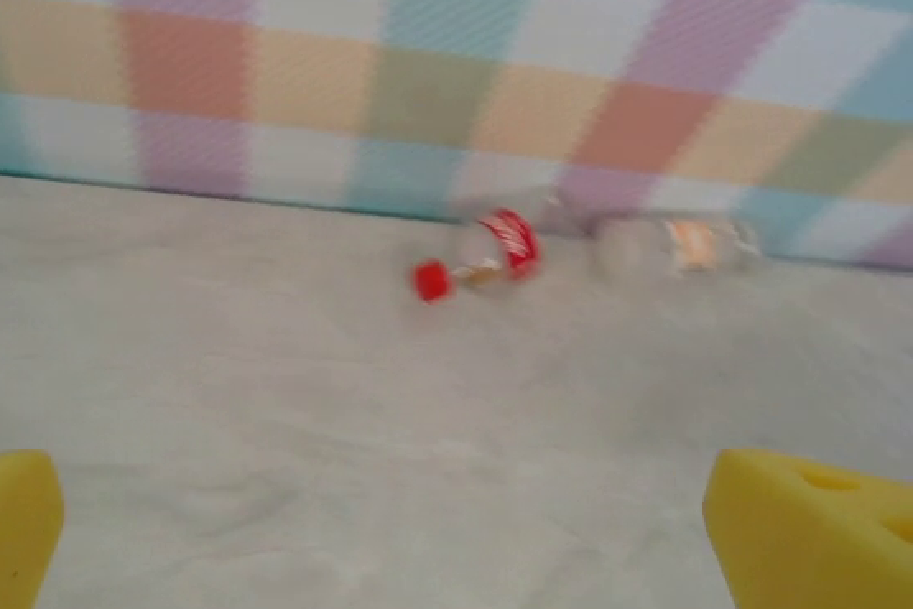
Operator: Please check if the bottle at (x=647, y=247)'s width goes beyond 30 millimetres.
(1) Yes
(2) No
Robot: 1
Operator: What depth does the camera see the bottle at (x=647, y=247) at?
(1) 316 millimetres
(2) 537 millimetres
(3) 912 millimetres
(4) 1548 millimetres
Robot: 2
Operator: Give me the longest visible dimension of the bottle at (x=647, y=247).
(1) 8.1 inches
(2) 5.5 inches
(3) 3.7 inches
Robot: 2
